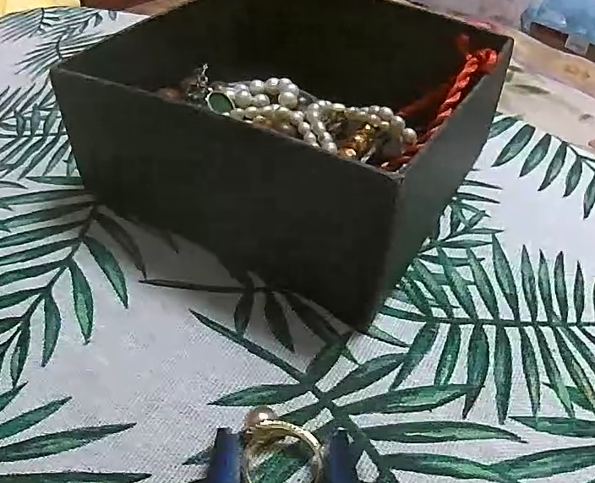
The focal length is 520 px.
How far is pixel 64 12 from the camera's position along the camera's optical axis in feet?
1.232

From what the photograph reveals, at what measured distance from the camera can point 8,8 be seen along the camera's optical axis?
596 millimetres

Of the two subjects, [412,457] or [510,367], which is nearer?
[412,457]

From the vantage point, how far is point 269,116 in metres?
0.198

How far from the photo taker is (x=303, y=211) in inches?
5.40

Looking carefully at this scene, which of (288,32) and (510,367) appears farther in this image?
(288,32)

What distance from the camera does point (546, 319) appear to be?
0.160 meters

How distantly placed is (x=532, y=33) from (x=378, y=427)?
6.004 ft

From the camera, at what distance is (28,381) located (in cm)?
13.6

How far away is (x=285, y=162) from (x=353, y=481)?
77 millimetres

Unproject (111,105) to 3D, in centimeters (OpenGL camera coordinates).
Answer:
(-5.8, 4.4, -15.3)

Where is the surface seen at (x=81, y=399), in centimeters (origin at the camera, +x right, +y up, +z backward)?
(-6.1, -4.3, -13.3)

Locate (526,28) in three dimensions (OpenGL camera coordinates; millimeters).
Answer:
(804, 781, -1618)

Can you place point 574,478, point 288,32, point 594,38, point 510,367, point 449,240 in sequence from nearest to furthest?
1. point 574,478
2. point 510,367
3. point 449,240
4. point 288,32
5. point 594,38

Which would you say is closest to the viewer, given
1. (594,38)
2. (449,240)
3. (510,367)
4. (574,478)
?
(574,478)

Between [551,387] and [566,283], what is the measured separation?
48 millimetres

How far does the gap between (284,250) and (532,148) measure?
0.155 m

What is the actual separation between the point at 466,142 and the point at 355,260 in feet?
0.230

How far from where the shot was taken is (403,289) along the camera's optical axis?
167mm

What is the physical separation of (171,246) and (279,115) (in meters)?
0.065

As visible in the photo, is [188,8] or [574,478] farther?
[188,8]

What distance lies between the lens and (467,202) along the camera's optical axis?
0.202m

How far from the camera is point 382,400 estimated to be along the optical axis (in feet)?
0.451
